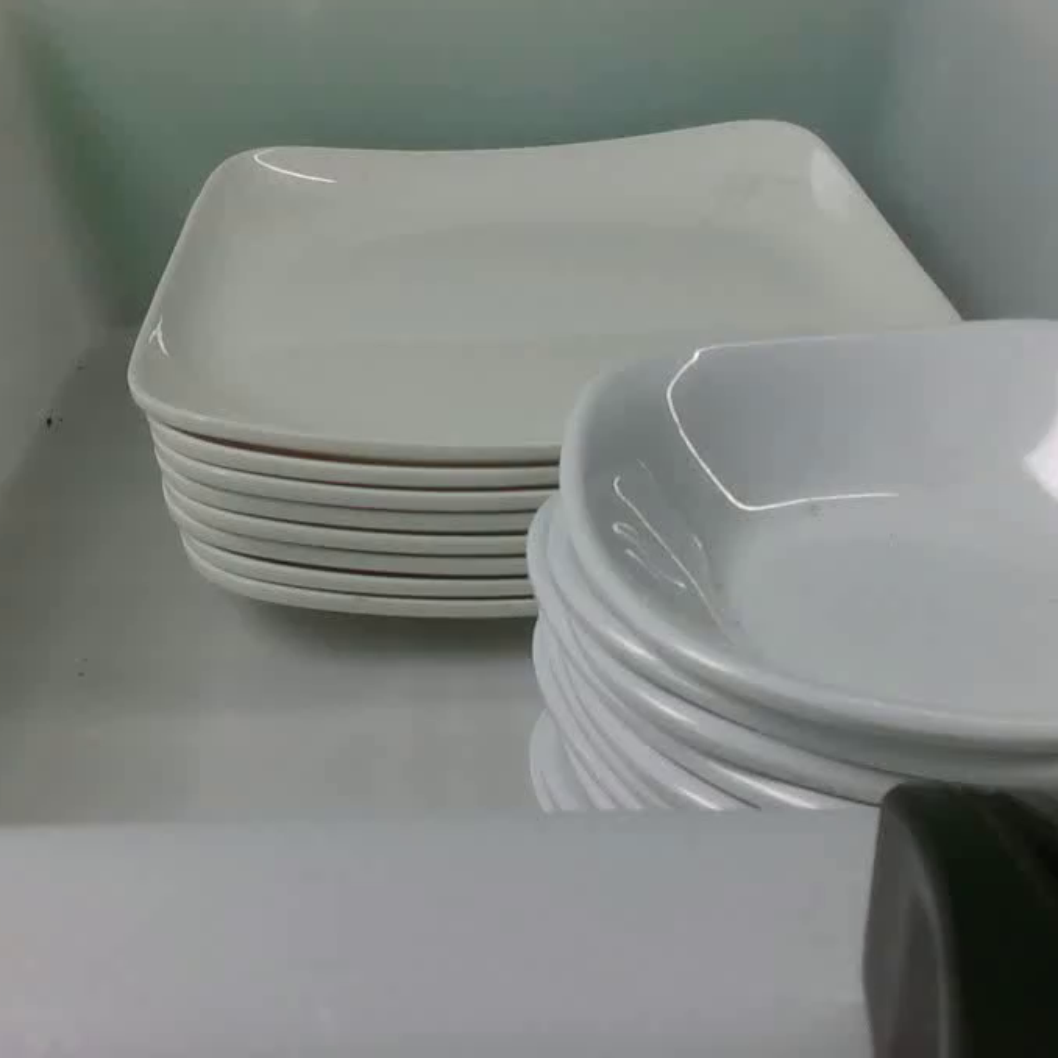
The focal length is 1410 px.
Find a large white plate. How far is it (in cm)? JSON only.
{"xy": [404, 291], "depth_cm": 45.1}
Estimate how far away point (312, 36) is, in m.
0.56
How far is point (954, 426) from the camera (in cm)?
26.3
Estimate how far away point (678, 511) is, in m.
0.25
